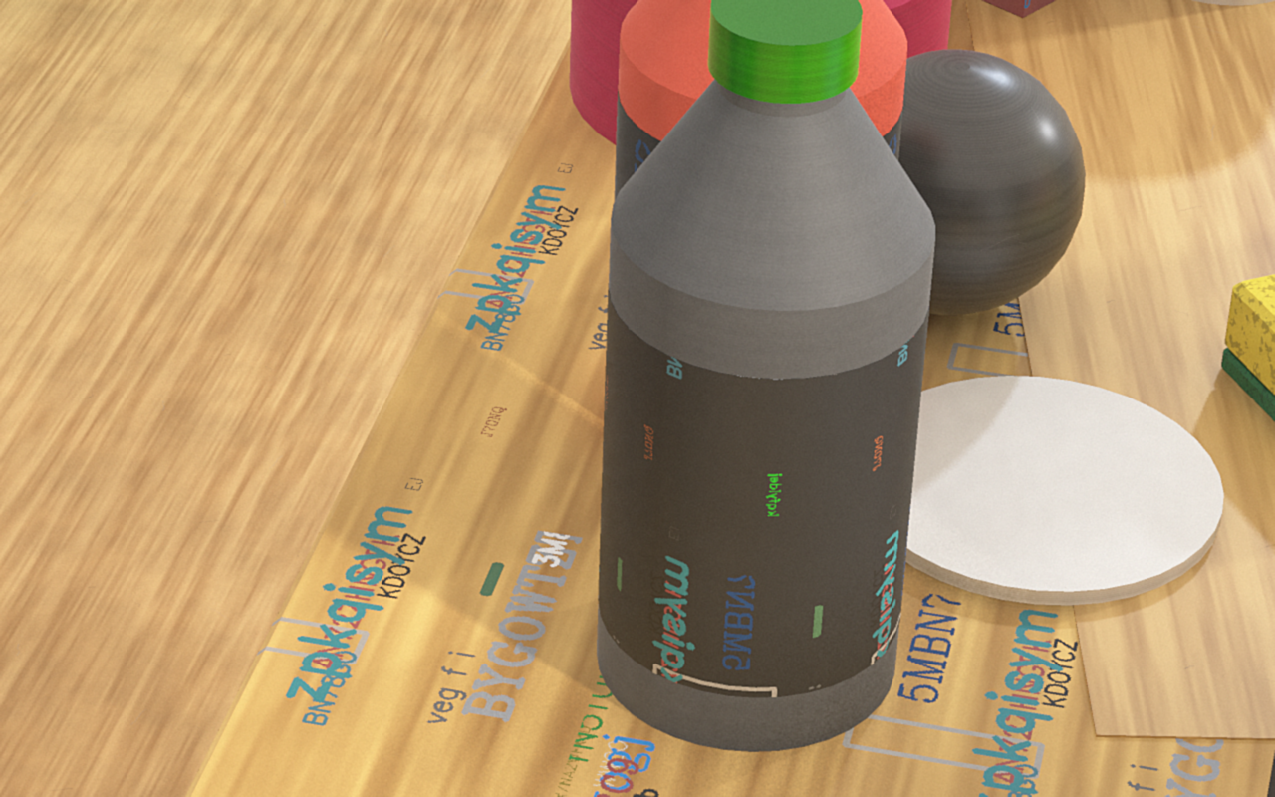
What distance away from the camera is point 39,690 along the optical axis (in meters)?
1.97

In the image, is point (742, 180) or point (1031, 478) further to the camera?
point (1031, 478)

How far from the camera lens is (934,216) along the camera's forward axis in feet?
2.86

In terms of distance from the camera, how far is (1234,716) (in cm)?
78.3

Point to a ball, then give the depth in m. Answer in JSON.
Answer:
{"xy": [989, 175], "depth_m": 0.870}

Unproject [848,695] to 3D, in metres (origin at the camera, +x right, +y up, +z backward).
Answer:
(0.045, -0.064, -0.770)

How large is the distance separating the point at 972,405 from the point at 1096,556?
0.07 m

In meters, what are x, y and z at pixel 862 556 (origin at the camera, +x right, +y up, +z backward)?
(0.047, -0.033, -0.749)

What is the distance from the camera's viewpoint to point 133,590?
2.05m

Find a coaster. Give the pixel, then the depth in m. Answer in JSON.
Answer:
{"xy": [1056, 492], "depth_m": 0.844}

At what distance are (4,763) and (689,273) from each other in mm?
1276

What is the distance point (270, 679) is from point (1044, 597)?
176mm

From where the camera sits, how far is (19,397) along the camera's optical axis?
7.226 ft

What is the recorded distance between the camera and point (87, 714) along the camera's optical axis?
195.3 centimetres

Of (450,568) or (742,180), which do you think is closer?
(742,180)

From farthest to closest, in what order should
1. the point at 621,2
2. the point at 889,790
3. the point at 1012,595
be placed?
the point at 621,2
the point at 1012,595
the point at 889,790

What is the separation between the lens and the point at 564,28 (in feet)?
8.58

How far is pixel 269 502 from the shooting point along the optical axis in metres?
2.12

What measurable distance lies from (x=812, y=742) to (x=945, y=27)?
0.28m
